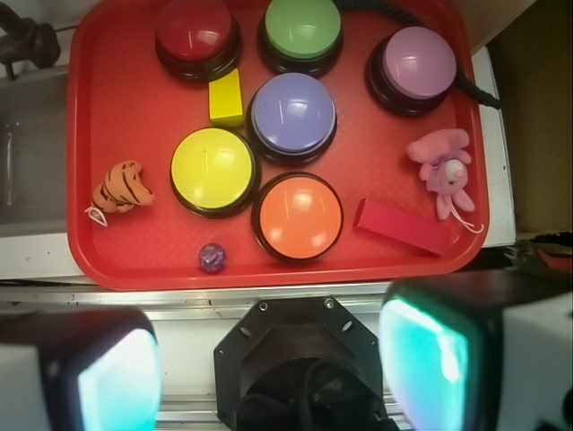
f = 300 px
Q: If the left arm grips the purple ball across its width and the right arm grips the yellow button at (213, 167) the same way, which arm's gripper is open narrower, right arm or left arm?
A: Left arm
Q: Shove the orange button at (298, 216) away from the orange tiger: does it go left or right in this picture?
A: Right
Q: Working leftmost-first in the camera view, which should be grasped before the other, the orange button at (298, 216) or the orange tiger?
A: The orange tiger
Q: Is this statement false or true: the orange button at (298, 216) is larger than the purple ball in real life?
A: True
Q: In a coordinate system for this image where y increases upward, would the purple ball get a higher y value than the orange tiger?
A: No
